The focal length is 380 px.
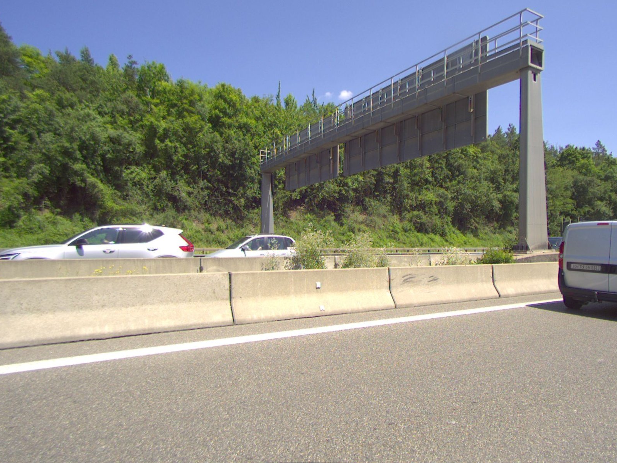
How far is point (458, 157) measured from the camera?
5076cm

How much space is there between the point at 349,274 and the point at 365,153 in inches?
576

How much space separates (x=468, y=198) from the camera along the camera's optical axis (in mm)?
49574

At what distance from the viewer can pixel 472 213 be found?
2047 inches

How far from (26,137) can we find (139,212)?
9.57 metres

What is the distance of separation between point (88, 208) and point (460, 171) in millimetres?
43474

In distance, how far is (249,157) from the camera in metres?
36.9

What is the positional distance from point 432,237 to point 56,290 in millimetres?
42885

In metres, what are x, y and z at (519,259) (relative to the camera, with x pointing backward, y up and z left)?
(-10.69, -0.75, -5.95)

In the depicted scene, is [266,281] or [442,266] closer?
[266,281]

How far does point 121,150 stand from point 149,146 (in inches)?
107

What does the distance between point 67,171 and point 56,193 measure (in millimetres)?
3437

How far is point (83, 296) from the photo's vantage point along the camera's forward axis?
532 cm

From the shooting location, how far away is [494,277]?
9.98m

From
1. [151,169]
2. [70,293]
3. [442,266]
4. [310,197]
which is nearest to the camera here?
[70,293]

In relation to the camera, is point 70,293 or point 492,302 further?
point 492,302

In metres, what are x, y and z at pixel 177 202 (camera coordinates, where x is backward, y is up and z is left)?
(-35.20, 2.55, 12.09)

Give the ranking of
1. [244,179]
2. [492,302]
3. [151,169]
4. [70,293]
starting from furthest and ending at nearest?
[244,179] > [151,169] > [492,302] > [70,293]

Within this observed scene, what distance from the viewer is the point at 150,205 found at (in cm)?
3217

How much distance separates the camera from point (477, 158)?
183 feet

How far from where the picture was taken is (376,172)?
154 ft

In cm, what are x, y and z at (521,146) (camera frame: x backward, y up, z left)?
(-1238, 265, -695)

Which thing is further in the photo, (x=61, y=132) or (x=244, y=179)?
(x=244, y=179)
